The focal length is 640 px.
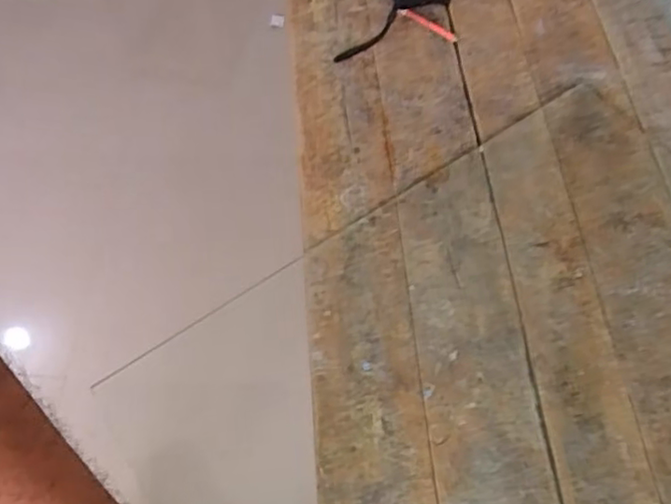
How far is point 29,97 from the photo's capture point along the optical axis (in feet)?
5.56

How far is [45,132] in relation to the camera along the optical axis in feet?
5.68

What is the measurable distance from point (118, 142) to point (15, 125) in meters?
0.27

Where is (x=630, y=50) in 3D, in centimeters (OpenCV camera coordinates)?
(34.2, -23.4, 76.9)

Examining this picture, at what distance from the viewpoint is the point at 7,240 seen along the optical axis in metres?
1.68

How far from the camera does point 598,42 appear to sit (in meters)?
0.78

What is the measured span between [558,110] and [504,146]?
0.266 ft

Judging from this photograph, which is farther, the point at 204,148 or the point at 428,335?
the point at 204,148

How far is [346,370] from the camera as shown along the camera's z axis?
1.890 ft

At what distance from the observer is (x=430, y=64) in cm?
76.5

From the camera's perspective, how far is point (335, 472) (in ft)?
1.74

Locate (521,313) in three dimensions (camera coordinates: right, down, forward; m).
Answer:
(0.172, 0.058, 0.599)

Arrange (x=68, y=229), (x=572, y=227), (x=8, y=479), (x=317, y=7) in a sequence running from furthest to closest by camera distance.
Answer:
(x=68, y=229) → (x=317, y=7) → (x=572, y=227) → (x=8, y=479)

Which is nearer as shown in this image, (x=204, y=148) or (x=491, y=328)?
(x=491, y=328)

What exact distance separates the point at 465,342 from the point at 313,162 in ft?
0.84

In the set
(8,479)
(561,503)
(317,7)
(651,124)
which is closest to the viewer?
(8,479)

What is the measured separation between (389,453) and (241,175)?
138.6 centimetres

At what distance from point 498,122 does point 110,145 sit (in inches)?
51.76

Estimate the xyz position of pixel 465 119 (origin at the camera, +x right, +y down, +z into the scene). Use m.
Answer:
(0.144, -0.146, 0.725)

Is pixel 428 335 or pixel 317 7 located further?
pixel 317 7

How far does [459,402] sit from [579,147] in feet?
1.03

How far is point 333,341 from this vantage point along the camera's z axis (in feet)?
1.94

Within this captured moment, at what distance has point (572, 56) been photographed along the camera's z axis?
77.3cm
